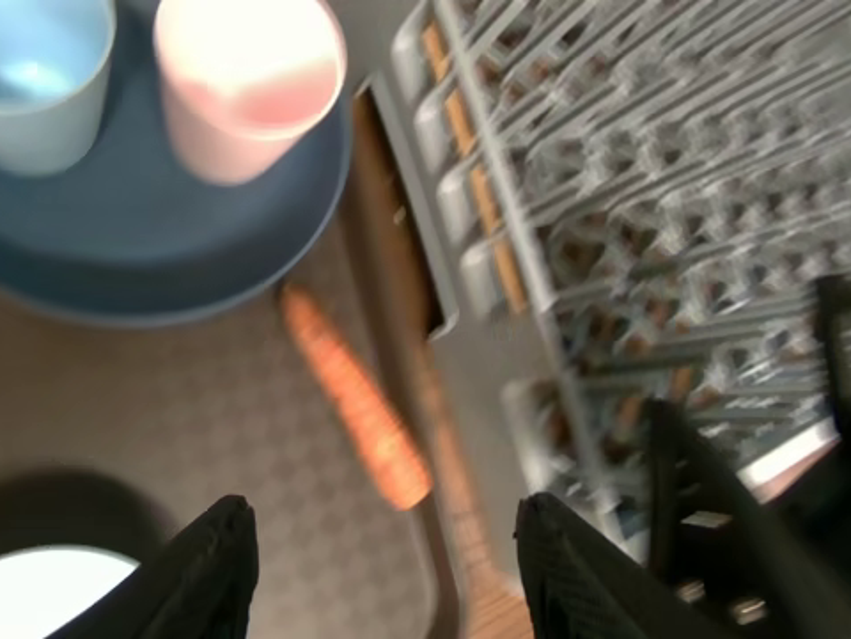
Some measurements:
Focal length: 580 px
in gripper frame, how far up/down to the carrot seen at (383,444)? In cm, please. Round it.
down: 12cm
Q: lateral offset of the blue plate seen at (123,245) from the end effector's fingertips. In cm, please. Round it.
left: 13cm
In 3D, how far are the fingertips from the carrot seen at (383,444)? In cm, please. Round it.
20cm
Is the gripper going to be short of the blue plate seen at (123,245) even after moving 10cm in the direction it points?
yep
